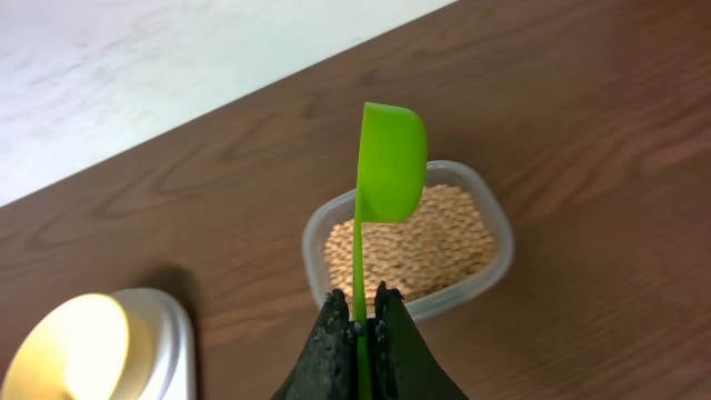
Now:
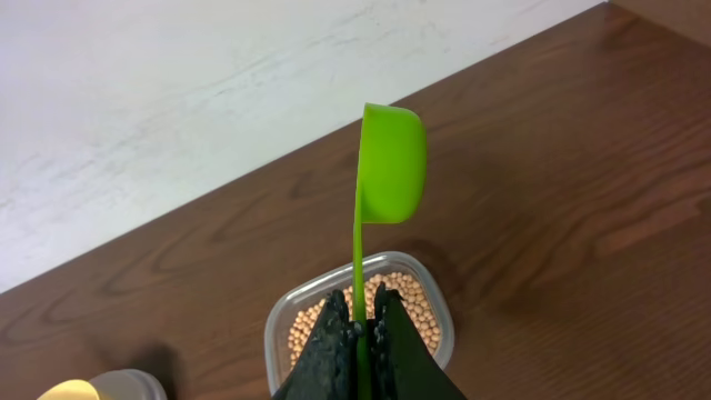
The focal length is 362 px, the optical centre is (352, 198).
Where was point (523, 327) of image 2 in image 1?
[566, 240]
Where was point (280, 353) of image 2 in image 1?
[320, 265]
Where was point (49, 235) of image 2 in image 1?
[29, 152]
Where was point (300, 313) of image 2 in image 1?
[336, 227]
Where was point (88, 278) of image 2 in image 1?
[78, 201]
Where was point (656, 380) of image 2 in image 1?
[700, 286]
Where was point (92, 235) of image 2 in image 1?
[79, 155]
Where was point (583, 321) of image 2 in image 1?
[628, 234]
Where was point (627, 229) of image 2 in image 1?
[672, 147]
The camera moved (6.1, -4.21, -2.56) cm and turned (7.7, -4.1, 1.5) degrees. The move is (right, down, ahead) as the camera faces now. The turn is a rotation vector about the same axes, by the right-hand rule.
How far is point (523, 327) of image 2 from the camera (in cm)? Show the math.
Same point in image 1: (566, 240)
Lens distortion: small
Corrected for the turn = (566, 240) rotated by (-7.7, 4.1, -1.5) degrees = (610, 287)
Disparity in x = 610 - 523 = 87 px
Pixels from centre = 610 - 352 = 258 px
Depth = (focal length × move right - pixels from centre × move ahead) / disparity = (362 × 6.1 - 258 × (-2.56)) / 87 = (2208.2 - (-660.48)) / 87 = 2868.68 / 87 = 33.0 cm
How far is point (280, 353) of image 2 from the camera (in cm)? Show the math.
Same point in image 1: (320, 265)
Lens distortion: small
Corrected for the turn = (320, 265) rotated by (-7.7, 4.1, -1.5) degrees = (348, 317)
Disparity in x = 348 - 280 = 68 px
Pixels from centre = 348 - 352 = -4 px
Depth = (focal length × move right - pixels from centre × move ahead) / disparity = (362 × 6.1 - (-4) × (-2.56)) / 68 = (2208.2 - 10.24) / 68 = 2197.96 / 68 = 32.3 cm
